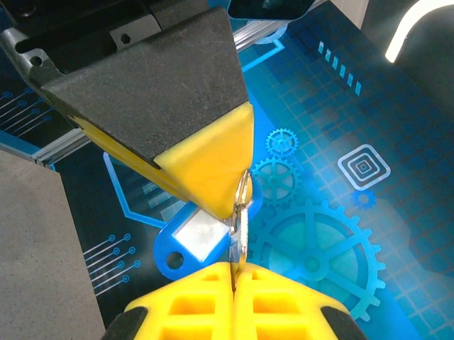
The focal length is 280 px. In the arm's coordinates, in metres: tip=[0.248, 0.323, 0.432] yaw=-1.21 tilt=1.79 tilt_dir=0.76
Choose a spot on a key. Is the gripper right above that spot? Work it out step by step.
Key: at (190, 240)
Where the gripper would land: left of the picture
Error right in the picture ≈ -0.017 m (as if seen from straight overhead; perspective puts the point's pixel right of the landing spot)
Error up in the picture ≈ 0.004 m
Picture right, in the arm's axes = (cos(yaw), sin(yaw)) = (cos(-1.21), sin(-1.21)) = (0.353, -0.936)
Picture up, in the arm's axes = (-sin(yaw), cos(yaw)) = (0.936, 0.353)
Move = error right × picture right + error up × picture up = -0.017 × (0.353, -0.936) + 0.004 × (0.936, 0.353) = (-0.002, 0.017) m
New position = tip + move = (0.248, 0.323) + (-0.002, 0.017) = (0.246, 0.340) m
Length of the move = √((-0.002)² + 0.017²) = 0.017 m
Lined up (within 0.02 m)? 0.017 < 0.02, so yes
